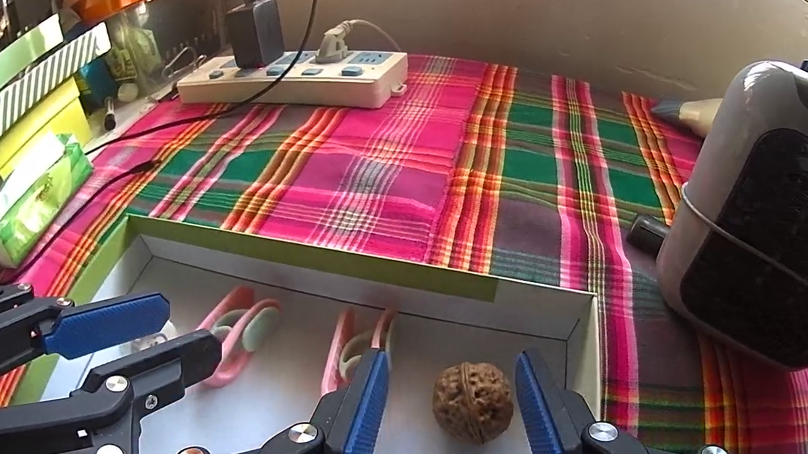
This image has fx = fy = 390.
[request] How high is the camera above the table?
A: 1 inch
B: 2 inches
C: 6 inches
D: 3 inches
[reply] C
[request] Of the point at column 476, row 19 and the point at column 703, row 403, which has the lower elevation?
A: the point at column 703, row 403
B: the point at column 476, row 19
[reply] A
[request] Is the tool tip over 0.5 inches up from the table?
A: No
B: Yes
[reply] B
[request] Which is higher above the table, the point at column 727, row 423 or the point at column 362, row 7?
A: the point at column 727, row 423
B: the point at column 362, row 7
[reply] B
